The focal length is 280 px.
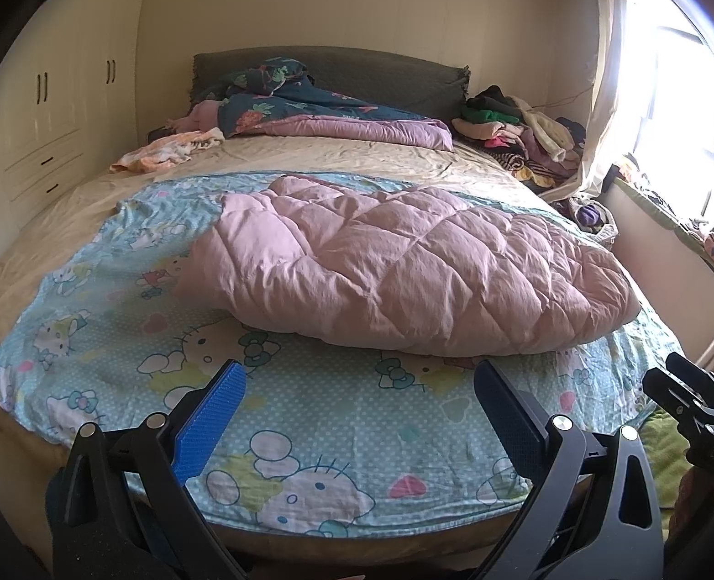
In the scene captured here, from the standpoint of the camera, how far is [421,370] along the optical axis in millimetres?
270

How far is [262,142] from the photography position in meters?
1.065

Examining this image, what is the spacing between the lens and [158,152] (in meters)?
0.790

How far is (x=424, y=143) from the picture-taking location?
1258 millimetres

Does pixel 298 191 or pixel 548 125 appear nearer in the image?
pixel 298 191

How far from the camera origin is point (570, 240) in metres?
0.382

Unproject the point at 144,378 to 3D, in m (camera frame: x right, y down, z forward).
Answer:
(-0.208, 0.088, 0.207)

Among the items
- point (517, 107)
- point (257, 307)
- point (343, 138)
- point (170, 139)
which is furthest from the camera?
point (517, 107)

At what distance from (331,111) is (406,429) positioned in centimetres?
144.3

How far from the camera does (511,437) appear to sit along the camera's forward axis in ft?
0.243

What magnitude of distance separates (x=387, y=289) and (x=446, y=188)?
2.159 ft

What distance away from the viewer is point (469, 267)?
24.0 cm

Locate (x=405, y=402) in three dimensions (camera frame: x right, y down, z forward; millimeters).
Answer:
(44, 103, 242)

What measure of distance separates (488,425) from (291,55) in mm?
2329

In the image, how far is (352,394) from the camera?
0.242m

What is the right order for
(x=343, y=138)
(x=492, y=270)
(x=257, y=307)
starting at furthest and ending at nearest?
1. (x=343, y=138)
2. (x=492, y=270)
3. (x=257, y=307)

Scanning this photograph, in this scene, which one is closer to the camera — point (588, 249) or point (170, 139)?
point (588, 249)

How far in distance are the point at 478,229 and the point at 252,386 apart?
28.5 centimetres

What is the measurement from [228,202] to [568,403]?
43.8 cm

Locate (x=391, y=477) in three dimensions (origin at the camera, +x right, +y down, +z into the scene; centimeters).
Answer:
(2.8, 15.4, 19.2)

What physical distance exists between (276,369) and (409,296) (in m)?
0.139

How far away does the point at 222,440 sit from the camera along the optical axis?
0.193m

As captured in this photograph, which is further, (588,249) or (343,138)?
(343,138)
